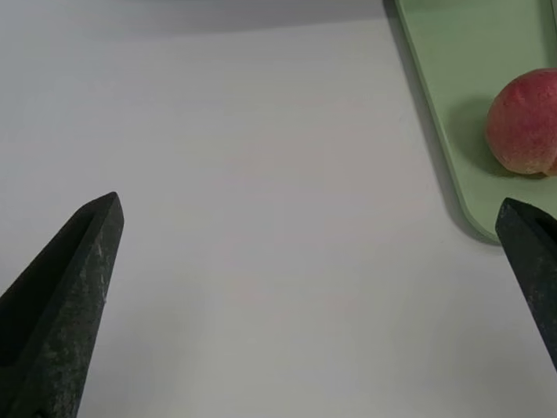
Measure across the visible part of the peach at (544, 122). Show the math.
Actual size: about 6.6 cm
Opposite edges: (542, 172), (548, 69)
Size in pixels = sqrt((548 - 542)^2 + (172 - 69)^2) = 103 px
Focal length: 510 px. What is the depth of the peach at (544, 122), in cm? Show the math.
Distance = focal length * actual size / size in pixels = 510 * 6.6 / 103 = 32.7 cm
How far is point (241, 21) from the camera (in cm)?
42.0
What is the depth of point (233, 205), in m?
0.352
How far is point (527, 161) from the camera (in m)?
0.334
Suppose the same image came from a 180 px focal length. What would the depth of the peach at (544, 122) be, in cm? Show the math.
Distance = focal length * actual size / size in pixels = 180 * 6.6 / 103 = 11.5 cm
